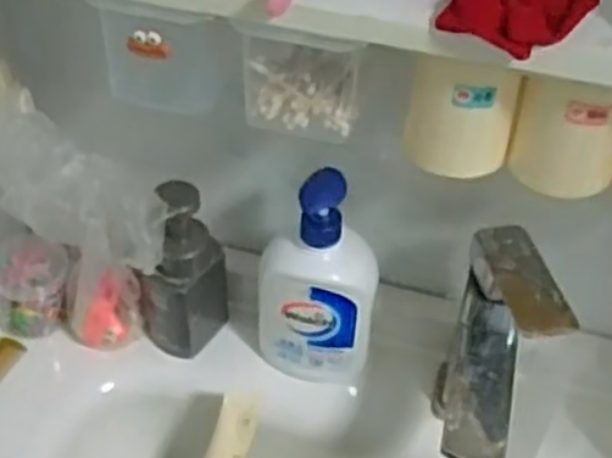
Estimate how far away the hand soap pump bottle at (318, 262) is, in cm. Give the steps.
Opposite edges: (333, 167), (303, 380)
Real size ≈ 16.1 cm
Size in pixels = √((333 - 303)² + (380 - 167)²) = 215 px
Focal length ≈ 870 px
Depth = focal length · real size / size in pixels = 870 · 16.1 / 215 = 65.1 cm
